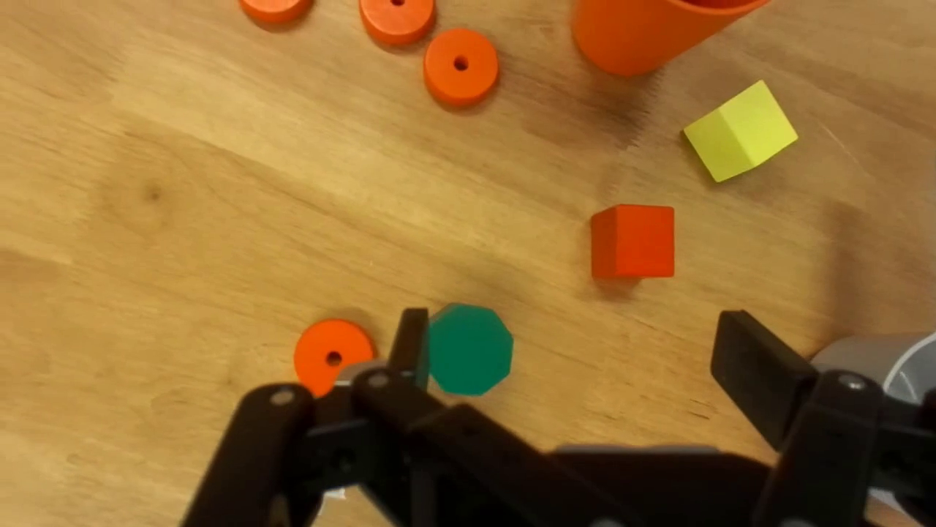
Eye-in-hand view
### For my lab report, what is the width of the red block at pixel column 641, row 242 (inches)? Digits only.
1.6

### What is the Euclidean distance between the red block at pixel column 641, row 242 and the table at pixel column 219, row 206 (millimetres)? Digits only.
197

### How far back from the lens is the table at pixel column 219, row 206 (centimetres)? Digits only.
25.3

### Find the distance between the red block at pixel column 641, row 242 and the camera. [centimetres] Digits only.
24.3

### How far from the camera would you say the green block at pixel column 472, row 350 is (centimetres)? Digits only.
22.4

